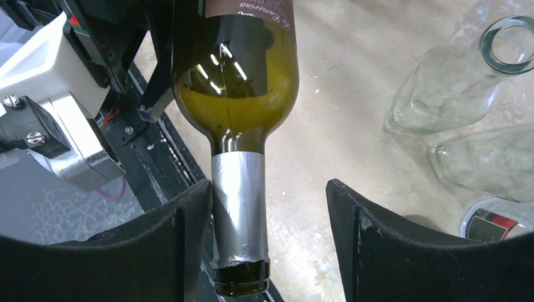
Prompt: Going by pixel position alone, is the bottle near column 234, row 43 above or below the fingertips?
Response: Above

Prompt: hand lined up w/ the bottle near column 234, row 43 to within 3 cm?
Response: No

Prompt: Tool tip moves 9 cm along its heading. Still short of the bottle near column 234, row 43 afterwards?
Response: No

